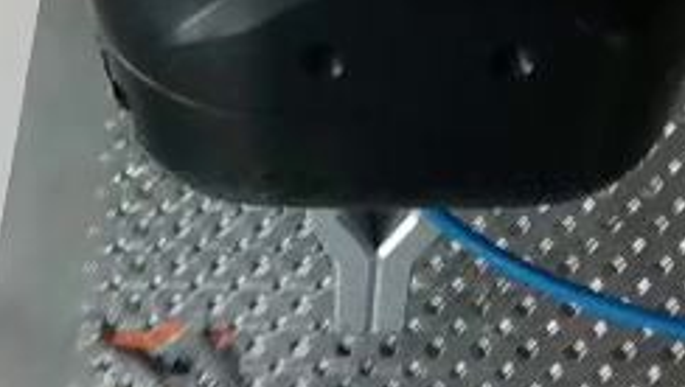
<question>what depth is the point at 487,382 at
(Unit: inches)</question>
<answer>14.4 in</answer>
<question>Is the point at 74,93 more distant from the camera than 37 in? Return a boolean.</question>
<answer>false</answer>
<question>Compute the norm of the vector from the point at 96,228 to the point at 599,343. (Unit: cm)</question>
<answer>24.0 cm</answer>
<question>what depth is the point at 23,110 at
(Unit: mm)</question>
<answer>446 mm</answer>
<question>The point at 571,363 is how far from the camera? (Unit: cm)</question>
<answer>36.8 cm</answer>
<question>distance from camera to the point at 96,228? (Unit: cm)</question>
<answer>41.5 cm</answer>
